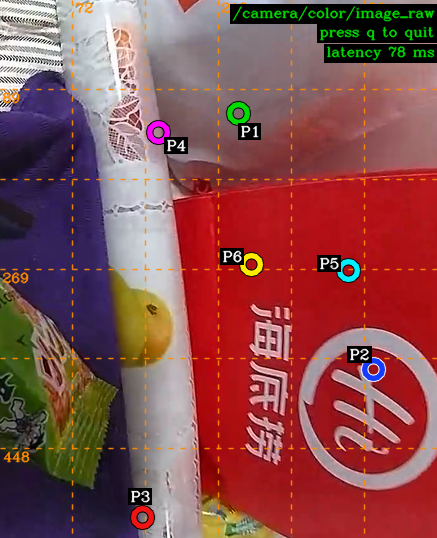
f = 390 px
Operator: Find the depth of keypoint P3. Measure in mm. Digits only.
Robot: 208
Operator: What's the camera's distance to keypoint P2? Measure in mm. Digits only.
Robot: 173
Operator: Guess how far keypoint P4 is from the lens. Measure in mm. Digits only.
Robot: 192
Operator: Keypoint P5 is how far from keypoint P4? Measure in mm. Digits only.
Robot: 115
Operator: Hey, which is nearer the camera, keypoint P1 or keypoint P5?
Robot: keypoint P5
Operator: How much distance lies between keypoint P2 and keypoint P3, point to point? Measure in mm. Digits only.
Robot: 166
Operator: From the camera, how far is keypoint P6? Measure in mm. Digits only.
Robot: 220
